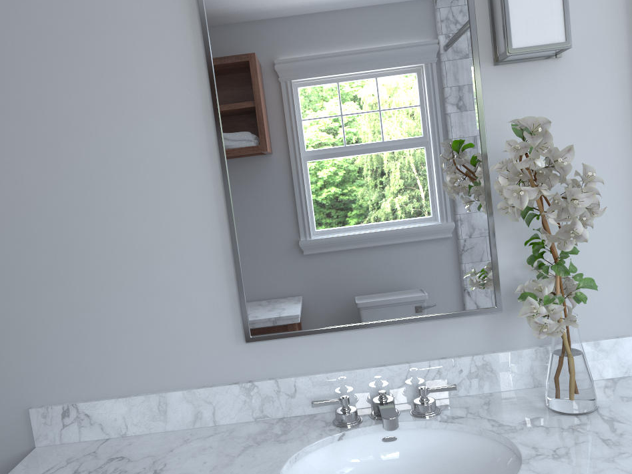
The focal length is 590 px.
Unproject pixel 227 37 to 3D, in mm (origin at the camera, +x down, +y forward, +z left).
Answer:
(-508, 1513, 224)

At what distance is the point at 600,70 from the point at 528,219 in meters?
0.48

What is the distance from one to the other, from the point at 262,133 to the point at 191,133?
19 cm

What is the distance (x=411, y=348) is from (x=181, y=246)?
2.24 feet

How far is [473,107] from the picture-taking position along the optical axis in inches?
60.1

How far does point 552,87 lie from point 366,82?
0.49m

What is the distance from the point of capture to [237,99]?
1528 millimetres

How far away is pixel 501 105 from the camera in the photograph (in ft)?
5.09

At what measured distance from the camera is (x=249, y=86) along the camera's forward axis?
1525 millimetres

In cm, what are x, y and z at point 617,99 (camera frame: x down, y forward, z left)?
(-36, 155, -79)

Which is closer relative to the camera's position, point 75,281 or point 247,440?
point 247,440

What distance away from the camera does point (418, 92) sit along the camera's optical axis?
5.00 feet

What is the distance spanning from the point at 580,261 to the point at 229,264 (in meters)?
0.95

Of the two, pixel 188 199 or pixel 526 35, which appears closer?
pixel 526 35

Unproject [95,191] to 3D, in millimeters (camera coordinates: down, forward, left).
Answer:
(-121, 1578, 587)

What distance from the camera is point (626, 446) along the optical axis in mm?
1233

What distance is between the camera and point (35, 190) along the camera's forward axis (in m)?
1.58

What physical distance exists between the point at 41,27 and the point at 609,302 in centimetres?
167

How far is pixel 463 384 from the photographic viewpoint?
160cm

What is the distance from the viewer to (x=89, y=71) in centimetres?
155

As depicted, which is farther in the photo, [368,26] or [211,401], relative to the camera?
[211,401]
